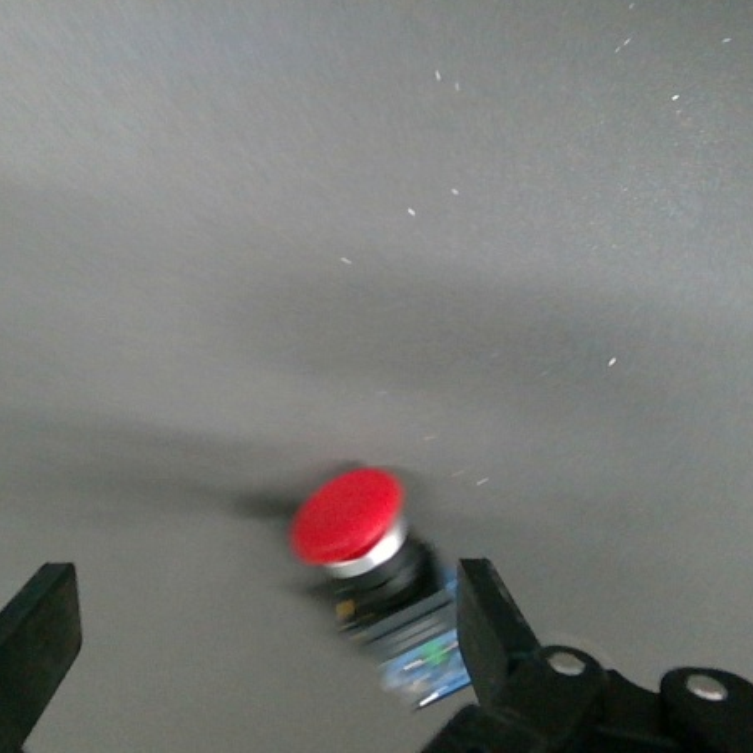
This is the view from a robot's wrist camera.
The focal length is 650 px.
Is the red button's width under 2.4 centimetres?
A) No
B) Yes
A
